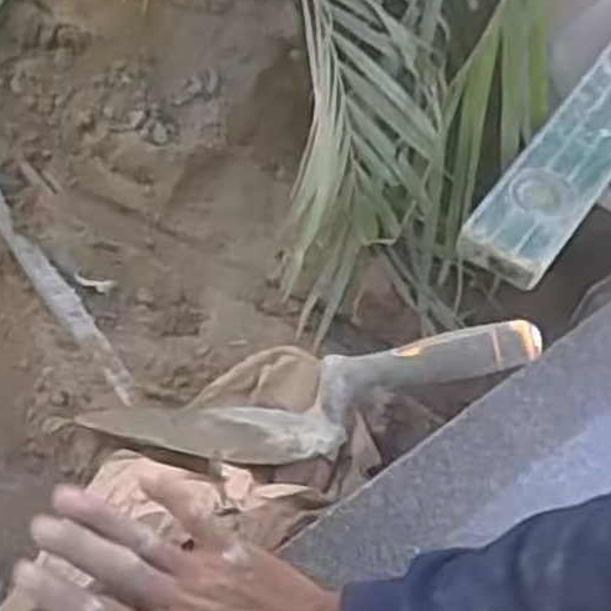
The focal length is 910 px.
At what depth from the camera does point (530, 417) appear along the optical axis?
1.992ft

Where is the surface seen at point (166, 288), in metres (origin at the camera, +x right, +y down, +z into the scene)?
(-0.117, -0.015, 0.755)

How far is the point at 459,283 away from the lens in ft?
2.612

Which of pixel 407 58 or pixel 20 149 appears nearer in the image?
pixel 407 58

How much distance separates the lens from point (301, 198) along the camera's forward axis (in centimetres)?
60.1

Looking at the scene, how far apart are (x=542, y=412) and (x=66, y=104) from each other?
469mm

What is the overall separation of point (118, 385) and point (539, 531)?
35.6 centimetres

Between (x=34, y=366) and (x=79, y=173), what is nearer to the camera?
(x=34, y=366)

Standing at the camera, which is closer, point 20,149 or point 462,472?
point 462,472

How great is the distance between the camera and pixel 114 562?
0.471 metres

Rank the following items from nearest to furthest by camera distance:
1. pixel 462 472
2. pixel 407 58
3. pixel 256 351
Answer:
pixel 462 472 < pixel 407 58 < pixel 256 351

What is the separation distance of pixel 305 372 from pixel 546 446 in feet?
0.622

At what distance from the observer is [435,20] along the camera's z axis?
0.681 m

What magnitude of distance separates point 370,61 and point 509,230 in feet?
0.508

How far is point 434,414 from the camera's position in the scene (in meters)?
0.752

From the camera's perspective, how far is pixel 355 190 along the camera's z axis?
0.703 meters

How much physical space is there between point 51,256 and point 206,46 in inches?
8.77

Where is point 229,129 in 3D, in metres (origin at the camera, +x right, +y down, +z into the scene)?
(-0.068, -0.156, 0.799)

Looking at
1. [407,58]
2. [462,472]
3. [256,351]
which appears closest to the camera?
[462,472]

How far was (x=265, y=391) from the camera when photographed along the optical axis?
0.700m

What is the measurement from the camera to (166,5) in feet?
2.502

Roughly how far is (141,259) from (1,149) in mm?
167

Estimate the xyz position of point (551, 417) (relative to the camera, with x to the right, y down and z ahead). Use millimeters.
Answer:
(160, 73, 610)
